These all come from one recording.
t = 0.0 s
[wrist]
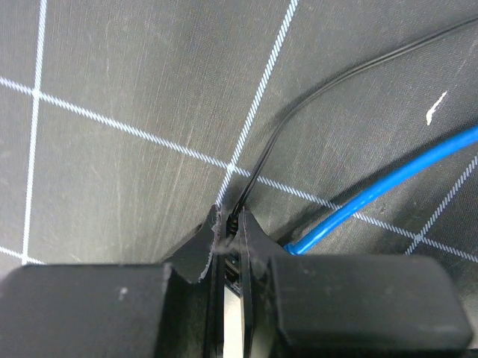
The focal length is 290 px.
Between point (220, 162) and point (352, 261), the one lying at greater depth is point (220, 162).
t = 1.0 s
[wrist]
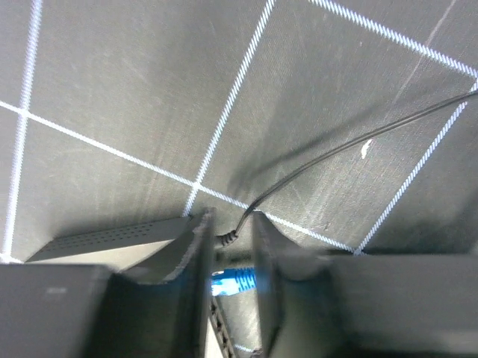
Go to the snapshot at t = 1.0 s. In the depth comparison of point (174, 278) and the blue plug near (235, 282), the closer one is point (174, 278).
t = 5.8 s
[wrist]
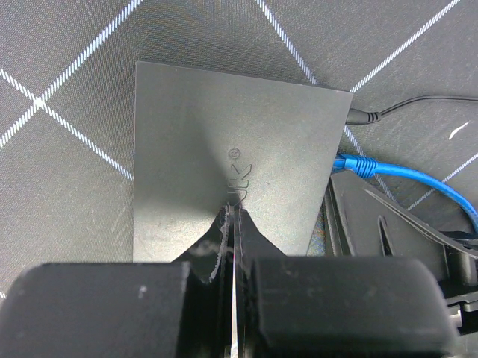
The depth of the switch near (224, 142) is 14 cm.
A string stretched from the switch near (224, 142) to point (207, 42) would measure 5 cm.
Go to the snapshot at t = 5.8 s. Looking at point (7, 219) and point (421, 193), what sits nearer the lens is point (7, 219).
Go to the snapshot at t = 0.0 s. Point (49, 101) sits 15 cm from the camera.
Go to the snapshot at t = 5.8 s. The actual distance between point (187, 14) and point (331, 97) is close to 8 cm.
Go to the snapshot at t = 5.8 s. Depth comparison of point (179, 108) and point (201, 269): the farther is point (179, 108).
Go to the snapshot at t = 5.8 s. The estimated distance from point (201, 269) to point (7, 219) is 14 cm.
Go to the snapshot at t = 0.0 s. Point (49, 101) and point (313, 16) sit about 13 cm from each other.
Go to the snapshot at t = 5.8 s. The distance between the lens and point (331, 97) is 14 cm.
